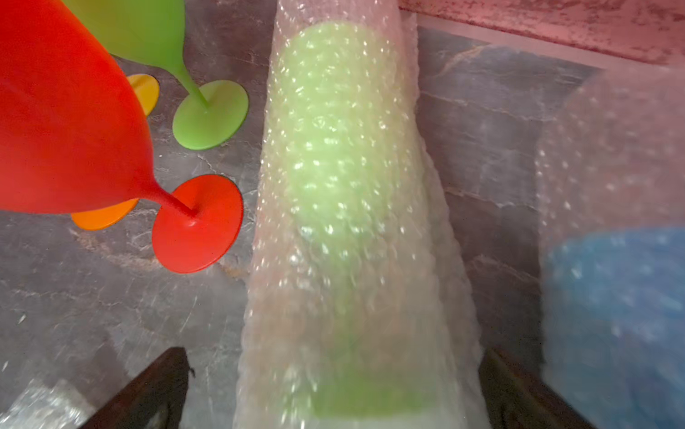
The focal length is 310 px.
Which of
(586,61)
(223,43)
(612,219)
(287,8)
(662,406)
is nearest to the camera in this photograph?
(662,406)

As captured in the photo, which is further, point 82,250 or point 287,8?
point 82,250

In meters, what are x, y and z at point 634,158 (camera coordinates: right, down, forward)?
(0.103, -0.019, 0.112)

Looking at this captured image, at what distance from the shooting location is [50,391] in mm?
168

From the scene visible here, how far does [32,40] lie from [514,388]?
0.172 m

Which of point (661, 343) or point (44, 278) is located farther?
point (44, 278)

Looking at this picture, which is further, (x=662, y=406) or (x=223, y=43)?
(x=223, y=43)

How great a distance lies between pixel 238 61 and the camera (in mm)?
296

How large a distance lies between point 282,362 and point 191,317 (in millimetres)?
124

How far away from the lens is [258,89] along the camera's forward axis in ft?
0.905

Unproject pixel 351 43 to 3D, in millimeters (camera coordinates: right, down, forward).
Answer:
(4, -82, 153)

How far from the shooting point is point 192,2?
1.160ft

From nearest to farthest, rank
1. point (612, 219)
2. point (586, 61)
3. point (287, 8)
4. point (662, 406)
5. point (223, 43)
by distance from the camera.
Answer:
1. point (662, 406)
2. point (612, 219)
3. point (287, 8)
4. point (586, 61)
5. point (223, 43)

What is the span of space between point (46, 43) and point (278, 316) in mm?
118

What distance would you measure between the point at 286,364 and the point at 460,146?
0.177 metres

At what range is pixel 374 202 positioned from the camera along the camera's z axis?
0.414ft

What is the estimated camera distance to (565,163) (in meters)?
0.140

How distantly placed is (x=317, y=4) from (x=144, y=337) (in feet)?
0.732

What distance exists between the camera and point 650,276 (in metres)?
0.102

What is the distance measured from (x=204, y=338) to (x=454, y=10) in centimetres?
32.6

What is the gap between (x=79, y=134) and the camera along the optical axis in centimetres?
11.3

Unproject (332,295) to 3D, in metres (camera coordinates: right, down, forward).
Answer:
(-0.004, 0.027, 0.113)

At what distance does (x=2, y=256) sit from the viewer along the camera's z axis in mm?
250
